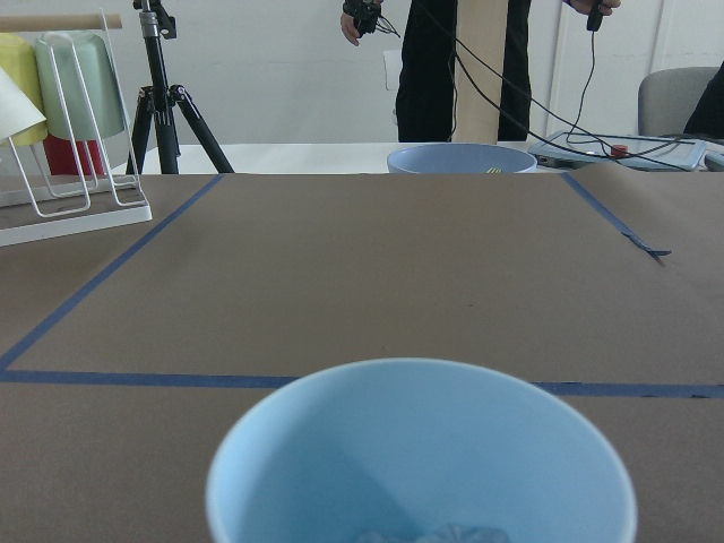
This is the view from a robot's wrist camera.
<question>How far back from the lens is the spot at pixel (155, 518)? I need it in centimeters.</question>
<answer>Approx. 19.3 cm.</answer>
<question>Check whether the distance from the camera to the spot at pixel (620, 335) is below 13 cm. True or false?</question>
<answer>False.</answer>
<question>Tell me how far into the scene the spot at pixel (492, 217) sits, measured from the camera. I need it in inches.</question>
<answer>Approx. 18.8 in.</answer>
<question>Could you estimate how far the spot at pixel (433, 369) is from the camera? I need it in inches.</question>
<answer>Approx. 7.3 in.</answer>
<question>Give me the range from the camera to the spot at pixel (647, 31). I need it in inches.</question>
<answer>Approx. 86.8 in.</answer>
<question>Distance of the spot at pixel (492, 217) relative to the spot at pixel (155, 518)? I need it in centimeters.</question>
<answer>Approx. 37.1 cm.</answer>
